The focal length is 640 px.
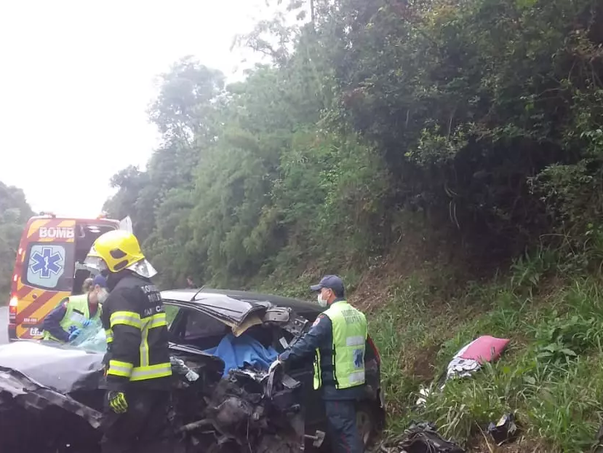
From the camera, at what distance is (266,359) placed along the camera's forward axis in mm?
5284

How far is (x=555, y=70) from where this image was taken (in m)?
6.27

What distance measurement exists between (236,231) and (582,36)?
10.4 m

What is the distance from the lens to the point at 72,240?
931 cm

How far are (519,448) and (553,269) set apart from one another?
260 centimetres

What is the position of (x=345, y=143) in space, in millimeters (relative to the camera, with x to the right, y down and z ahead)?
(669, -1259, 9759)

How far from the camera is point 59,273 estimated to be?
908 centimetres

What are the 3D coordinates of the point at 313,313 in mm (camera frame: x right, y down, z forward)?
(119, 818, 6037)

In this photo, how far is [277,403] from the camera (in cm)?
475

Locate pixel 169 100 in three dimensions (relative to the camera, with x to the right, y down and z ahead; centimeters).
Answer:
(-612, -586, 3031)

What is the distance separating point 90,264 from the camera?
4183 mm

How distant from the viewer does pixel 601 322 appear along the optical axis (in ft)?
16.7

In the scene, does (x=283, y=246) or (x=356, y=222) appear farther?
(x=283, y=246)

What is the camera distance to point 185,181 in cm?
2420

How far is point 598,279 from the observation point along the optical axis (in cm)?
575

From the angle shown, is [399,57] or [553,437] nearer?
[553,437]

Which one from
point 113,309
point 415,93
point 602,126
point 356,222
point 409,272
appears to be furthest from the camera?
point 356,222

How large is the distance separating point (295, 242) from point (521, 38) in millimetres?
8346

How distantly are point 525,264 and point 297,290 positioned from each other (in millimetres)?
6430

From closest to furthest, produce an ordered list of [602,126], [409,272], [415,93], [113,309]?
[113,309]
[602,126]
[415,93]
[409,272]

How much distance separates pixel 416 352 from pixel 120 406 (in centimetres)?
390

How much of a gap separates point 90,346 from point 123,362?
122cm

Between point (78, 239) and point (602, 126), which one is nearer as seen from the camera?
point (602, 126)
